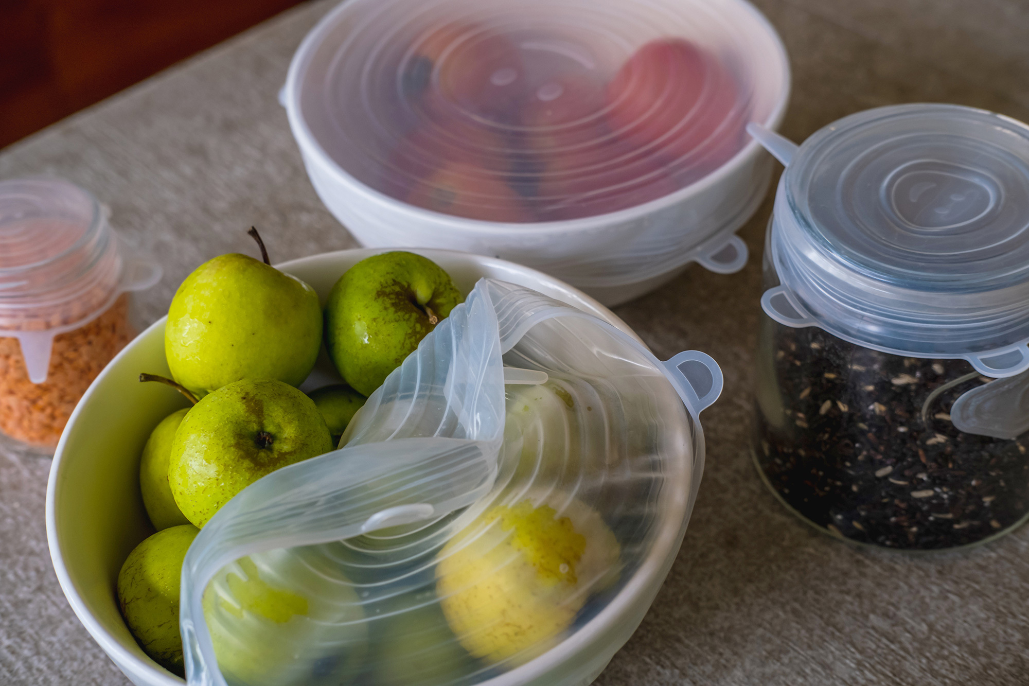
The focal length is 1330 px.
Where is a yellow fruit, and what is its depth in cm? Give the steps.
Pixel: (522, 575)
Endpoints: (450, 628), (601, 519)
Size in pixels = √((601 − 450)² + (628 − 519)²) = 186 px
Physical size ≈ 7.4 cm
Depth = focal length × physical size ÷ size in pixels = 1330 × 7.4 ÷ 186 = 52.9 cm
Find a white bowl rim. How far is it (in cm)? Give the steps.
Pixel: (509, 675)
Endpoints: (46, 531), (684, 495)
Size in pixels = √((684 − 46)² + (531 − 495)²) = 639 px
Physical size ≈ 25.2 cm
Depth = focal length × physical size ÷ size in pixels = 1330 × 25.2 ÷ 639 = 52.5 cm
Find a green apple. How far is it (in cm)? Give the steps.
Pixel: (285, 620)
Endpoints: (202, 601), (365, 636)
Size in pixels = √((365 − 202)² + (636 − 601)²) = 167 px
Physical size ≈ 6.5 cm
Depth = focal length × physical size ÷ size in pixels = 1330 × 6.5 ÷ 167 = 51.8 cm
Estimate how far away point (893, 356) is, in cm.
57.5
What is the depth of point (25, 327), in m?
0.67
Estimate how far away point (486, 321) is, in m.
0.57
